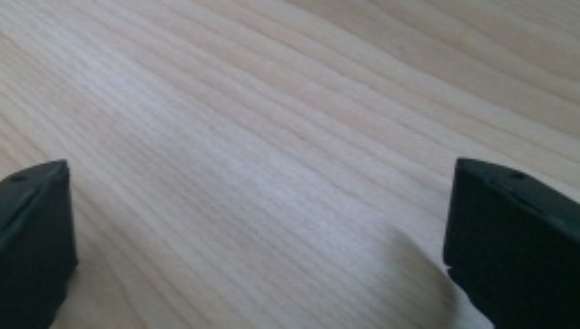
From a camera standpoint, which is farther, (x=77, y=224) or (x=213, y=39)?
(x=213, y=39)

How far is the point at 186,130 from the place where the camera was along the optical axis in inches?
4.65

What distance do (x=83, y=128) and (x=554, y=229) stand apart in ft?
0.318

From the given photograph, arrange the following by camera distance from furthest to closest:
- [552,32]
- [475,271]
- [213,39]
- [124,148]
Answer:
[552,32], [213,39], [124,148], [475,271]

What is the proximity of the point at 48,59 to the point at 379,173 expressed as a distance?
0.090m

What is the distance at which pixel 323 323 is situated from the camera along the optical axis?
10.3cm

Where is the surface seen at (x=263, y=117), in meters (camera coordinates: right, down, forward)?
(-0.007, -0.012, 0.124)

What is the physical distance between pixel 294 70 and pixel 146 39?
0.042 meters

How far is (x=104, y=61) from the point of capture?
0.124 meters

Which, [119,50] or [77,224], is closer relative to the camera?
[77,224]

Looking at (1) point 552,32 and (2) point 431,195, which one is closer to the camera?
(2) point 431,195

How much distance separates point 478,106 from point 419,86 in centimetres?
1.6

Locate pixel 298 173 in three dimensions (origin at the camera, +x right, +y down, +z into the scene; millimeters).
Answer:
(2, 2, 118)

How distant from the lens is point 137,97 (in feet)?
0.395

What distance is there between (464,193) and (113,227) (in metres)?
0.071

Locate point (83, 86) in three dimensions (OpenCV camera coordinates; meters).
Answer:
(-0.053, -0.020, 0.119)

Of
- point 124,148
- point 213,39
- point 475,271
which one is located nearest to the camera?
point 475,271

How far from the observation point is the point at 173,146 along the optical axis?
0.379 feet

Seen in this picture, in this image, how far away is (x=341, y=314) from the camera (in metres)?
0.104

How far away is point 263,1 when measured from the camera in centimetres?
14.3

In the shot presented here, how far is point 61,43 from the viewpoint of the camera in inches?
4.89

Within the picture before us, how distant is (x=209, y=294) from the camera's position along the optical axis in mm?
101

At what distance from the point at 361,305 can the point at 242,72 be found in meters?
0.065
